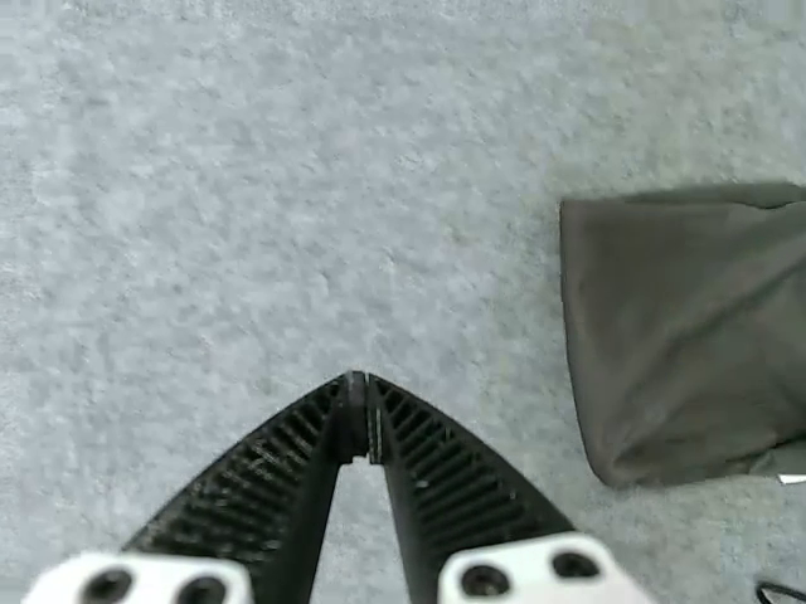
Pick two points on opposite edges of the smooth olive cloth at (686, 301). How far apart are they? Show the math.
Real span ≈ 15.7 cm
Endpoints: (682, 190), (693, 480)
Span in the image = √((693 − 682)² + (480 − 190)²) = 290 px
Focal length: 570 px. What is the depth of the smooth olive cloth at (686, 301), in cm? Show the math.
Depth = focal length × real span / span in the image = 570 × 15.7 / 290 = 30.9 cm
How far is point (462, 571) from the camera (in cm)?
7.3
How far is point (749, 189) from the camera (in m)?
0.32
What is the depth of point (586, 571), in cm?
7.6
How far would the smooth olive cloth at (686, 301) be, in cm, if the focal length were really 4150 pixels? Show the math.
Depth = focal length × real span / span in the image = 4150 × 15.7 / 290 = 224.7 cm
